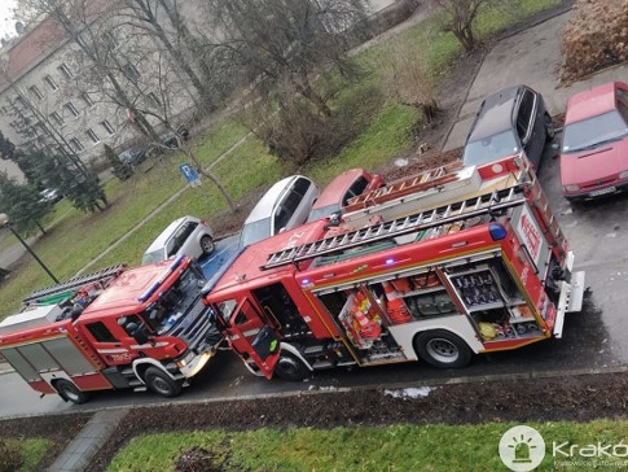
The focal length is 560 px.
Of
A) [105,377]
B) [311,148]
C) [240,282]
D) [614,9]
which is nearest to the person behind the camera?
[240,282]

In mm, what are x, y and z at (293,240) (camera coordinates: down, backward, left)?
(92, -11275, 426)

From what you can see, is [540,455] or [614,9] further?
[614,9]

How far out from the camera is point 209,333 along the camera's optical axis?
1274cm

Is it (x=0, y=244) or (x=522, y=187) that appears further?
(x=0, y=244)

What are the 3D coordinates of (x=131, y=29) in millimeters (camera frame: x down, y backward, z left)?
(-13801, -36507, 12203)

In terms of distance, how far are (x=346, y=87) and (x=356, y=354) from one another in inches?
716

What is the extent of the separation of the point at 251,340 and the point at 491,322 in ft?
15.2

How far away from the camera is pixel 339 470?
8.84 meters

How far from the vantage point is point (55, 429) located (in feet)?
47.6

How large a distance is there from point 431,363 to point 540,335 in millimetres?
2059

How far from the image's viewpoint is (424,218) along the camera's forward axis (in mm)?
8756

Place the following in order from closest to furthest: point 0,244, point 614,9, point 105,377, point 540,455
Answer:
1. point 540,455
2. point 105,377
3. point 614,9
4. point 0,244

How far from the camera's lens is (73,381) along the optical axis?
47.4 feet

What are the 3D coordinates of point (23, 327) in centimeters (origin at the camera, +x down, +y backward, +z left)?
(241, -1425, 764)

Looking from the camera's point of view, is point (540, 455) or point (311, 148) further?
point (311, 148)

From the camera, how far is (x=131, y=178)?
3641cm

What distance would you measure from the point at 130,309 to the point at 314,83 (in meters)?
16.8

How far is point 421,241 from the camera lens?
8.64m

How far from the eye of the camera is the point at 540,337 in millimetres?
8584

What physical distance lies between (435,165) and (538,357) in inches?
349

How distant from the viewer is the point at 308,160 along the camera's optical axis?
74.3ft

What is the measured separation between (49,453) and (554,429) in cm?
1160
